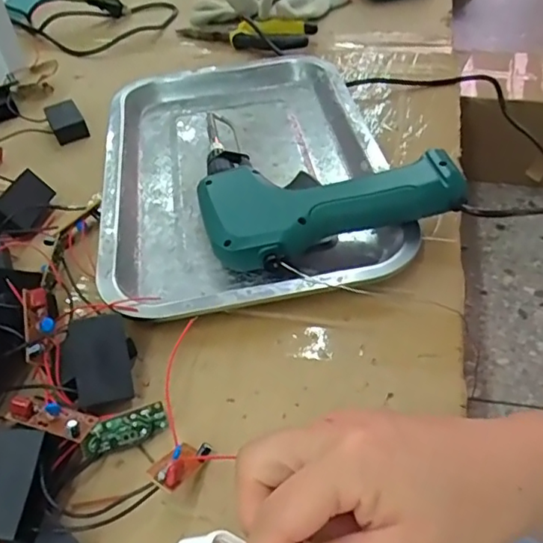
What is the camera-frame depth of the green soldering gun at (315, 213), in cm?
40.9
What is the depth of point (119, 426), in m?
0.293
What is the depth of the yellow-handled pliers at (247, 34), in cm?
61.4
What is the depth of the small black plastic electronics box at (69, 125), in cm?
51.8
